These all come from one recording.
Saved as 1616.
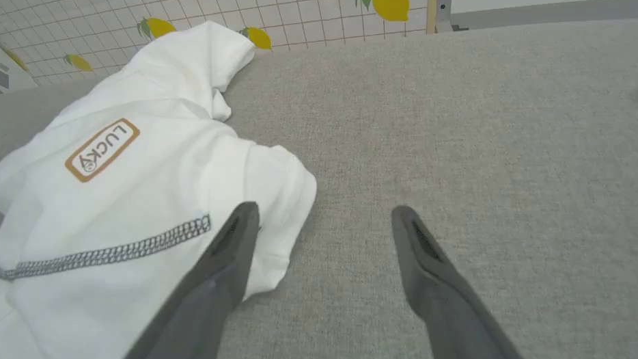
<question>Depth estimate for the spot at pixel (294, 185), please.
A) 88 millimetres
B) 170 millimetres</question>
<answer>B) 170 millimetres</answer>
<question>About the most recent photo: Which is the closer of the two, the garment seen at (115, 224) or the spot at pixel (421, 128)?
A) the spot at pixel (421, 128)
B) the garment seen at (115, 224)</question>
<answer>B) the garment seen at (115, 224)</answer>
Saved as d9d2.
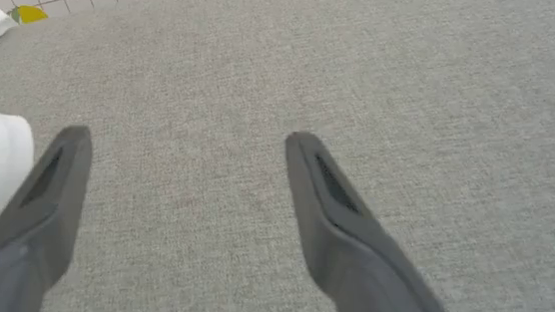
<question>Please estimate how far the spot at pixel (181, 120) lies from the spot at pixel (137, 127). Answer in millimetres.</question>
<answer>23 millimetres</answer>
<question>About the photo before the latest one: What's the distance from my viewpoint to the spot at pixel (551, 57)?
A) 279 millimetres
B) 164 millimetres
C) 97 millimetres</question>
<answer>A) 279 millimetres</answer>
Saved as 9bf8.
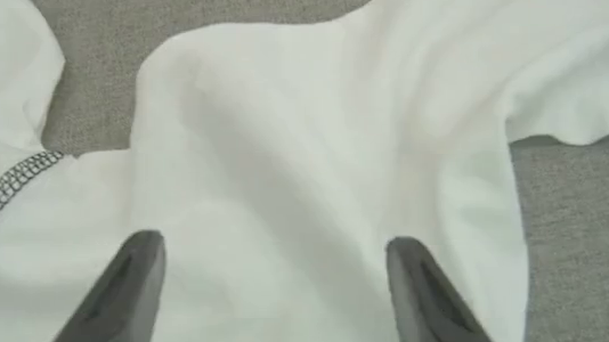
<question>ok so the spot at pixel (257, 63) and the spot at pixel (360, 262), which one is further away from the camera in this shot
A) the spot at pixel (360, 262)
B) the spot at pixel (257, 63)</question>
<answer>B) the spot at pixel (257, 63)</answer>
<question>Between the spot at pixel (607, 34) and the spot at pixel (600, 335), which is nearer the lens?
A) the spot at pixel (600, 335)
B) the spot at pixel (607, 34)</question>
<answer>A) the spot at pixel (600, 335)</answer>
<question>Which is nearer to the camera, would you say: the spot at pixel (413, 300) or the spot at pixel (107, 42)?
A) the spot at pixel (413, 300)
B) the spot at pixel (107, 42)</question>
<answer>A) the spot at pixel (413, 300)</answer>
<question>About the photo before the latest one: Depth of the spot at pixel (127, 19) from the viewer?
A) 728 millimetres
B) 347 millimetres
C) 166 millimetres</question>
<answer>B) 347 millimetres</answer>
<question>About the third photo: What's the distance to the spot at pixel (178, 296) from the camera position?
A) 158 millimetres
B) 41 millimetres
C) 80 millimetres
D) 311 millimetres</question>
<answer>A) 158 millimetres</answer>
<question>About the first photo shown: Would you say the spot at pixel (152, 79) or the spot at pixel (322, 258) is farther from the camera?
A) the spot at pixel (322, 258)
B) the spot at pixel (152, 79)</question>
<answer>B) the spot at pixel (152, 79)</answer>
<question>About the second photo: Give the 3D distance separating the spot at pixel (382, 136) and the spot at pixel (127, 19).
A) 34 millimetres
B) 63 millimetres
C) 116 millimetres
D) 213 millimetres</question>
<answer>D) 213 millimetres</answer>
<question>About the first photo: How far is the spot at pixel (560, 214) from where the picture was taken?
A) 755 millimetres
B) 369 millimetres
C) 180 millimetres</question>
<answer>C) 180 millimetres</answer>
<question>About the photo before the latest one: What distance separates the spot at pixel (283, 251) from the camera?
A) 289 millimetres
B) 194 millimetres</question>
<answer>B) 194 millimetres</answer>
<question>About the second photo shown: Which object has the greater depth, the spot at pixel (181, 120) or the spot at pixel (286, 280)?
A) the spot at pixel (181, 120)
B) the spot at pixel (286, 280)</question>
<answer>A) the spot at pixel (181, 120)</answer>
